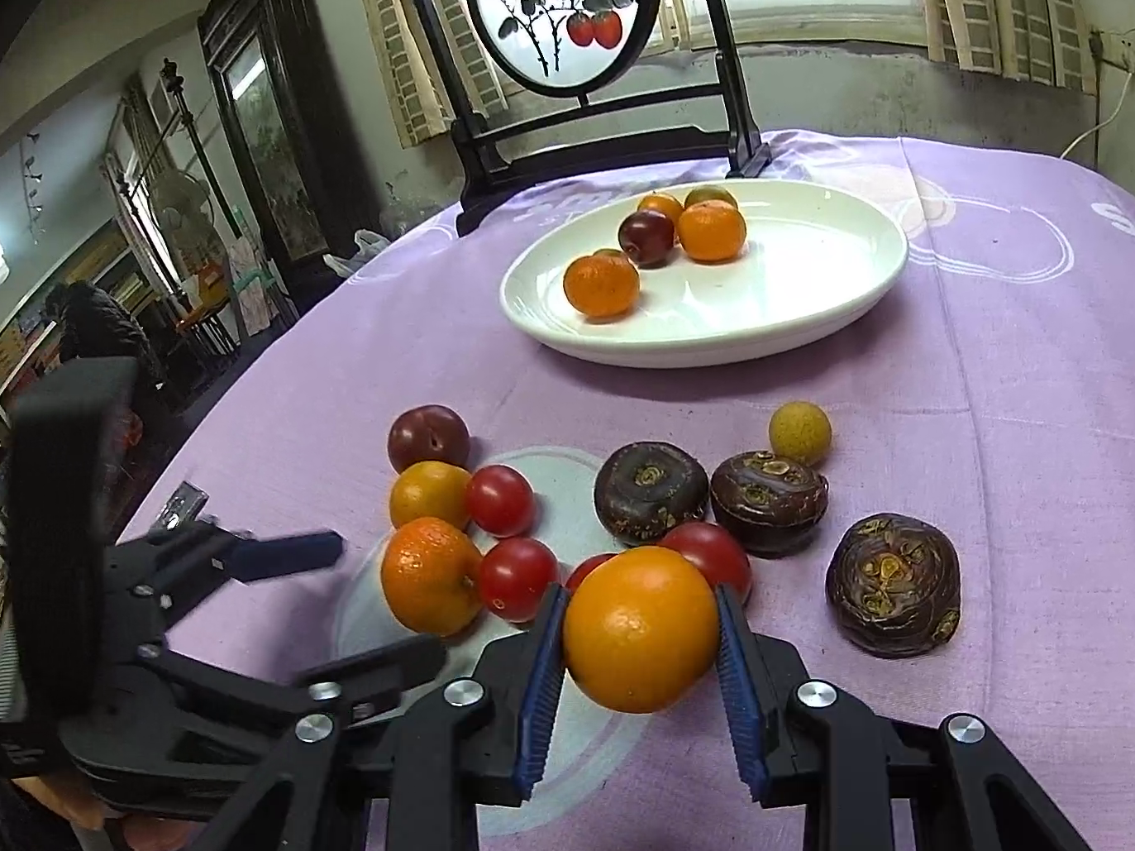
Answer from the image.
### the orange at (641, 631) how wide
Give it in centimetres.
The width across the orange at (641, 631) works out to 3.6 cm.

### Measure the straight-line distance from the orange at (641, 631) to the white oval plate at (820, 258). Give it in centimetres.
The direct distance between the orange at (641, 631) and the white oval plate at (820, 258) works out to 29.2 cm.

